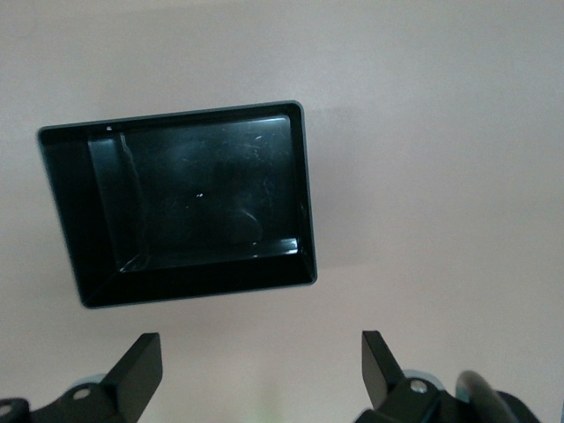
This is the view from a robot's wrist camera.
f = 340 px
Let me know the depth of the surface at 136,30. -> 47.3 cm from the camera.
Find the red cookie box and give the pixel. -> I can't tell, because I don't see any red cookie box.
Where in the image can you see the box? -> 198,282
